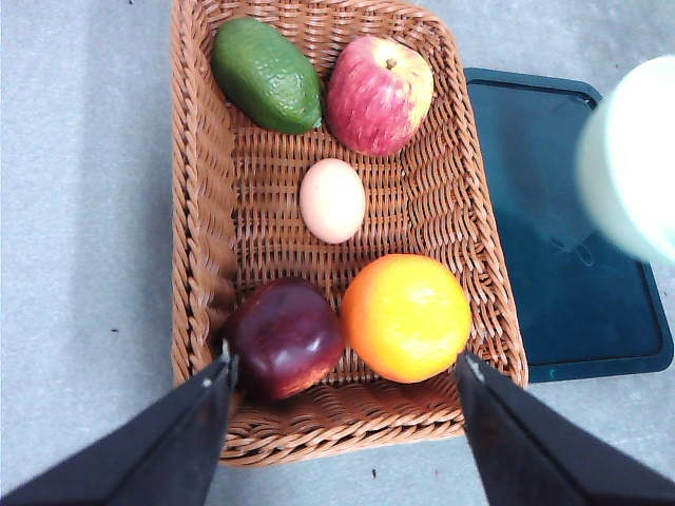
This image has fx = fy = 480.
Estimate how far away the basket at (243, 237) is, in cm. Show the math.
Real size ~ 19.7 cm
Edges: (173, 192), (487, 192)
Size in the image = 487 - 173 = 314 px
Depth = focal length * real size / size in the image = 480 * 19.7 / 314 = 30.1 cm
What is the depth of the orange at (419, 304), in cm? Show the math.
Real size ~ 7.3 cm
Edges: (363, 360), (451, 273)
Size in the image = sqrt((451 - 363)**2 + (360 - 273)**2) = 124 px
Depth = focal length * real size / size in the image = 480 * 7.3 / 124 = 28.3 cm
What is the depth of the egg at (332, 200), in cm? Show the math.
Real size ~ 5.6 cm
Edges: (332, 158), (332, 242)
Size in the image = 242 - 158 = 84 px
Depth = focal length * real size / size in the image = 480 * 5.6 / 84 = 32.0 cm
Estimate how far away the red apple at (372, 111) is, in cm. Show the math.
Real size ~ 7.5 cm
Edges: (358, 151), (397, 43)
Size in the image = sqrt((397 - 358)**2 + (151 - 43)**2) = 115 px
Depth = focal length * real size / size in the image = 480 * 7.5 / 115 = 31.3 cm
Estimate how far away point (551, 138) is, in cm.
43.5
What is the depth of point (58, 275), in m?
0.29
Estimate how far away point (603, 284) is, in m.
0.40
